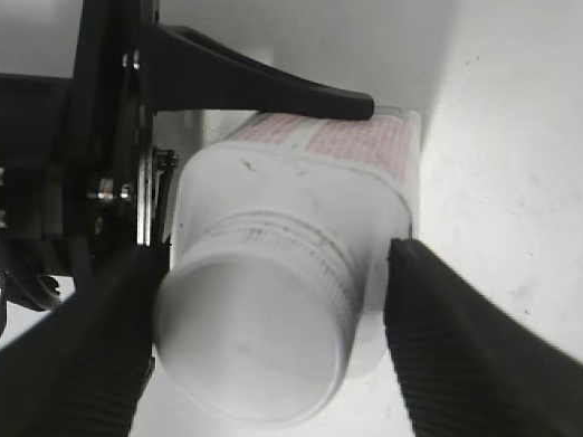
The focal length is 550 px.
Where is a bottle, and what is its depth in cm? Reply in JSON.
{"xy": [292, 209], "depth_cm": 10.8}
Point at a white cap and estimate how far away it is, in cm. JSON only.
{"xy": [255, 326], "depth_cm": 9.5}
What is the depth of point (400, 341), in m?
0.11
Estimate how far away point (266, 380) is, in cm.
9.8
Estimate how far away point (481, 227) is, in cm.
21.2
